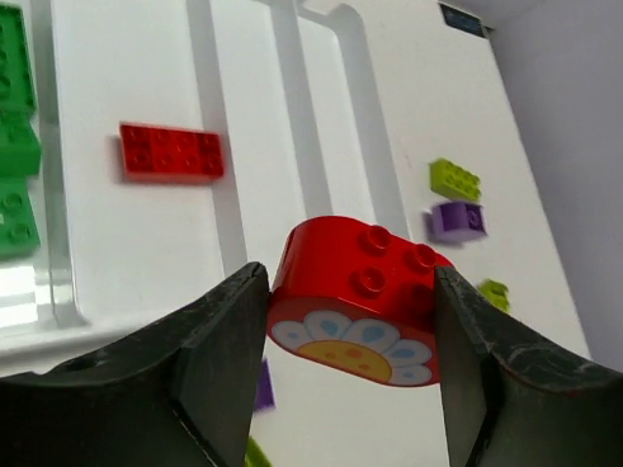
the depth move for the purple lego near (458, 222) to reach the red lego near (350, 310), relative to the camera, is closer
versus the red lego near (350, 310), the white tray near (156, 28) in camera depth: farther
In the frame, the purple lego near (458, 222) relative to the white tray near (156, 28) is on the right.
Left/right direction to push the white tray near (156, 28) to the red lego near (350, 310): right.
